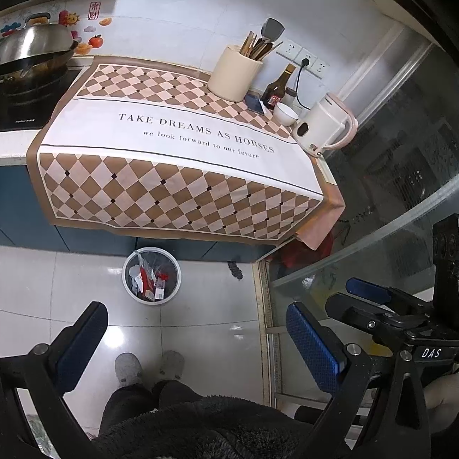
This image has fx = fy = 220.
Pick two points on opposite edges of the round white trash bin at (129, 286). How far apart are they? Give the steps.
True size ~ 25.8 cm
Opposite edges: (151, 246), (151, 305)
Size in pixels = 305 - 246 = 59 px
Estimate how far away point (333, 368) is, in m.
0.062
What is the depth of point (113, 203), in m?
0.570
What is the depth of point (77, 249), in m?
0.992
